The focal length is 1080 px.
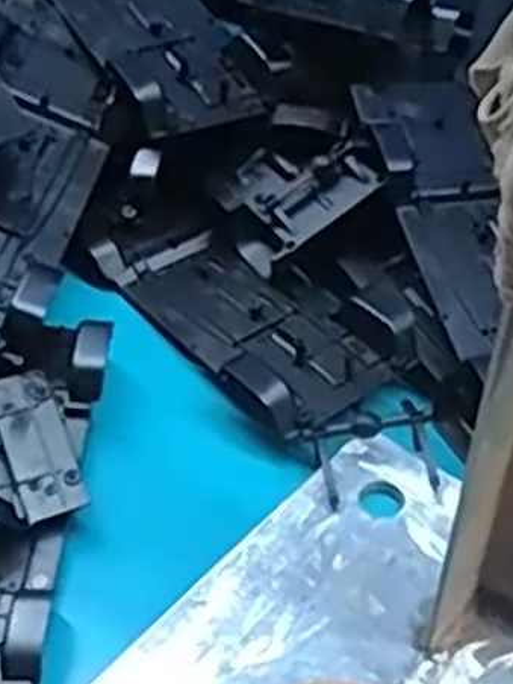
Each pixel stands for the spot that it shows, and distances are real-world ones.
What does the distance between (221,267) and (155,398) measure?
0.299ft

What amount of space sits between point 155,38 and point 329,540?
27.5 cm

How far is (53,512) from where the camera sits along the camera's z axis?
405 mm

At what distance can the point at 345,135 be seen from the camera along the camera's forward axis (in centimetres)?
50.3

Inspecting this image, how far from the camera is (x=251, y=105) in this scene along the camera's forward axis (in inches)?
20.39

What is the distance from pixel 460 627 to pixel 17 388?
0.655 ft

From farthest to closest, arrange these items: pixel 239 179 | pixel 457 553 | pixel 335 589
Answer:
pixel 239 179, pixel 335 589, pixel 457 553

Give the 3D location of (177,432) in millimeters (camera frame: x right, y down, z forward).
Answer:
(-32, 37, 446)

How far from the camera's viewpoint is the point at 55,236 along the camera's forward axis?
48.8cm

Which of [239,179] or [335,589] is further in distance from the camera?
[239,179]

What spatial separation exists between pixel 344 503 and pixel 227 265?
0.153m

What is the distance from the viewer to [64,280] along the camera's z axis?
1.523 feet

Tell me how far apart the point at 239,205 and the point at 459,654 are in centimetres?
24.0

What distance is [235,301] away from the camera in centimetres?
49.4

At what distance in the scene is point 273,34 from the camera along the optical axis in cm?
55.6

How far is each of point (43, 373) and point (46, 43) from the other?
0.177 metres

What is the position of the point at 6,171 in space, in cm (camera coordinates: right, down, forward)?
(-10.7, -7.3, 49.4)

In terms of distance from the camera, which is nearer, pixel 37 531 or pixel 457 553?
pixel 457 553

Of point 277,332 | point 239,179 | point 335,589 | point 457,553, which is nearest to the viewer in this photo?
point 457,553

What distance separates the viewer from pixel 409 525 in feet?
1.346

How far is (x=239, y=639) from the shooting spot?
37.3cm

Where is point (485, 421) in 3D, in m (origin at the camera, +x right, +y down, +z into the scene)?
(0.061, 0.021, 0.287)
